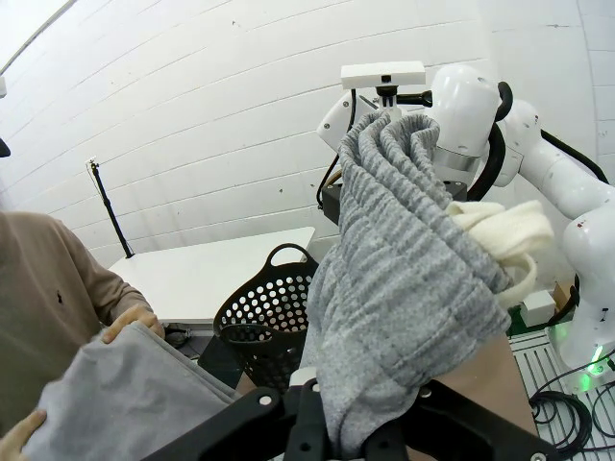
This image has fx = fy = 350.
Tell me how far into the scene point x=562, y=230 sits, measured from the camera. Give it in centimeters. 152.4 cm.
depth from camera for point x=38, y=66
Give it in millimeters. 1692 mm.
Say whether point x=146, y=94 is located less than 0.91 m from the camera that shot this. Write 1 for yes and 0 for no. 0
